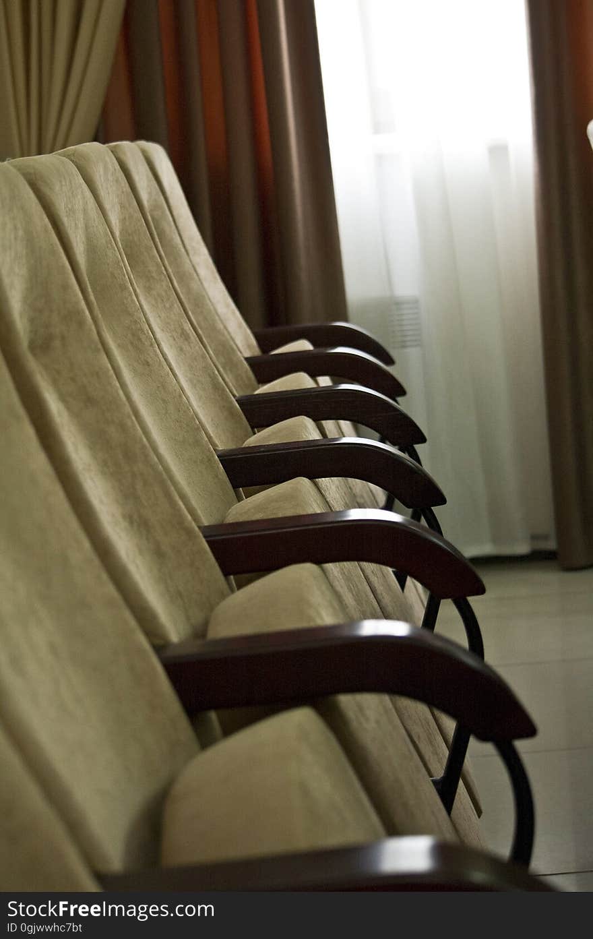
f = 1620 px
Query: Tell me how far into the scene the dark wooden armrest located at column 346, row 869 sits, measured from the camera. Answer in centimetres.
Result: 142.2 cm.
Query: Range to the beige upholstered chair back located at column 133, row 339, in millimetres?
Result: 2275 mm.
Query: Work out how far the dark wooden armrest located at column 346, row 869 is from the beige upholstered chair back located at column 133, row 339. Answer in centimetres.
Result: 104.3 cm.
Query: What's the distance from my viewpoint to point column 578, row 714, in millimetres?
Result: 3076 mm.
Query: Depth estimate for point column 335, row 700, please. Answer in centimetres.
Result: 170.9 cm.
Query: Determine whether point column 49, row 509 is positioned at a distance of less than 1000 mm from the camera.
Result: No.
